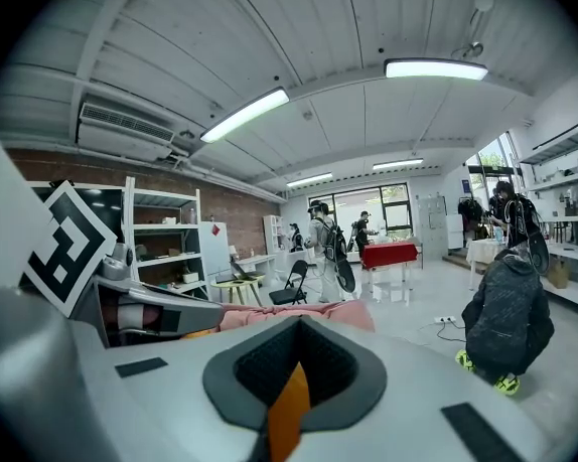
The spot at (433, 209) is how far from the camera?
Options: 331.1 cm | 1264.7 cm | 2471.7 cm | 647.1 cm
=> 331.1 cm
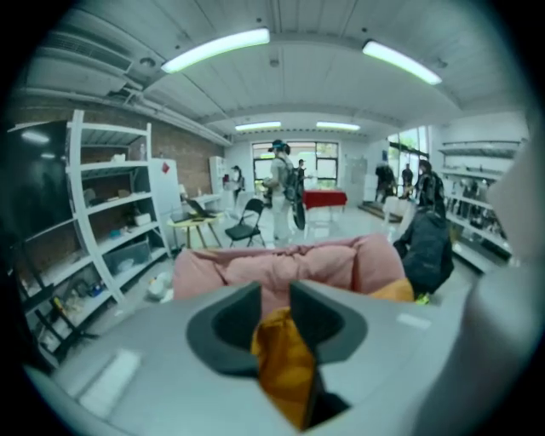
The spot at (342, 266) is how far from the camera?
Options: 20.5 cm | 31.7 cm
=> 31.7 cm
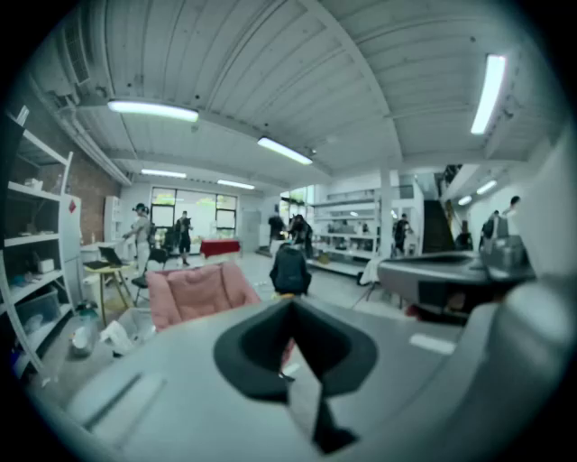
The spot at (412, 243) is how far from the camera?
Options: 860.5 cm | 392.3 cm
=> 392.3 cm
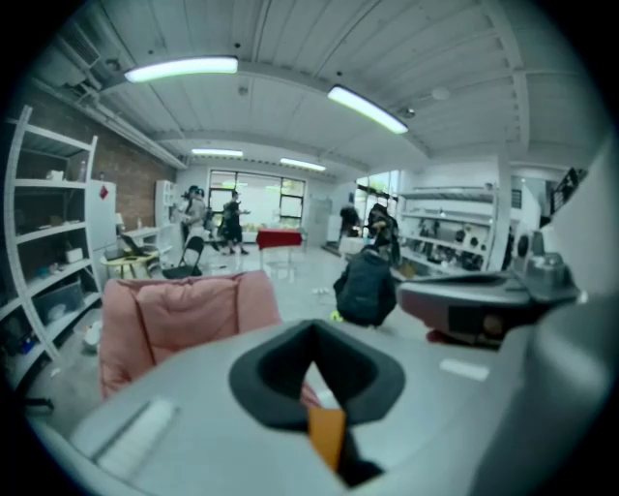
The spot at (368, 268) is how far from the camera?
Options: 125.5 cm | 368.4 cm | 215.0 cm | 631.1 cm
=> 125.5 cm
